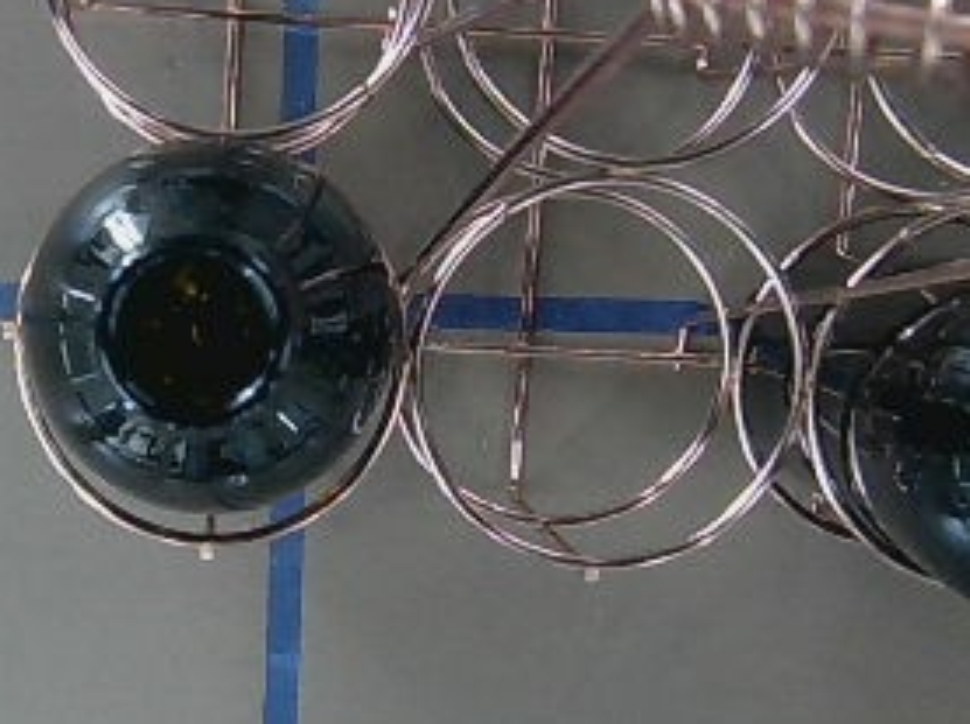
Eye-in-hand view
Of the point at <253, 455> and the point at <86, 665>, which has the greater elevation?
The point at <253, 455> is higher.
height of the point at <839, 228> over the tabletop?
It's 1.6 centimetres up.
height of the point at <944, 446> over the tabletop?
Its height is 15.9 centimetres.
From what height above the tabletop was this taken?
The camera is at 46.5 centimetres.
